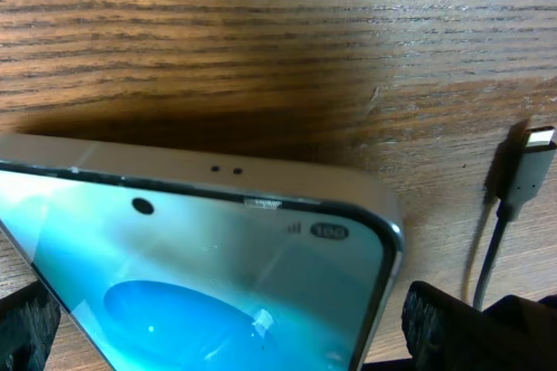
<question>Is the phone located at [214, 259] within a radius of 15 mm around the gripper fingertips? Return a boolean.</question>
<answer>False</answer>
